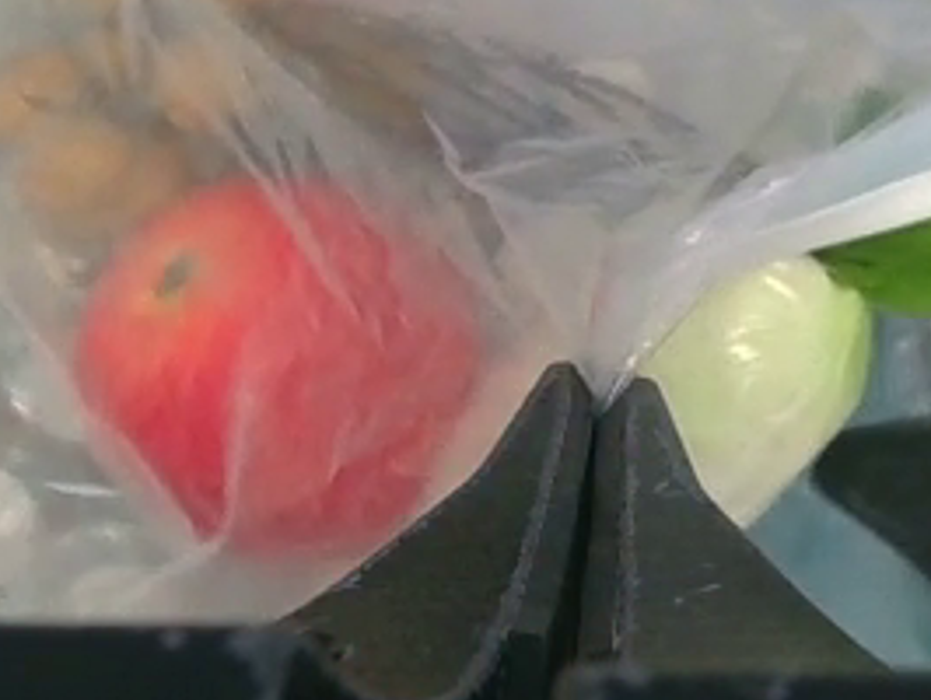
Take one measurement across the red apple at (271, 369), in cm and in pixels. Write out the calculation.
Actual span ≈ 6.6 cm
Endpoints: (170, 499), (380, 229)
Span in the image = √((380 - 170)² + (499 - 229)²) = 342 px
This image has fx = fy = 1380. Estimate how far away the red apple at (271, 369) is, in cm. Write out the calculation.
Depth = focal length × actual span / span in the image = 1380 × 6.6 / 342 = 26.6 cm
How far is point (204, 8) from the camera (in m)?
0.30
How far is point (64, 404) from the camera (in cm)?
32.5
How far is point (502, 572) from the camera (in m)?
0.09
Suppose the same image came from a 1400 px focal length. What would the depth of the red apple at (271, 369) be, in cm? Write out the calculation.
Depth = focal length × actual span / span in the image = 1400 × 6.6 / 342 = 27.0 cm
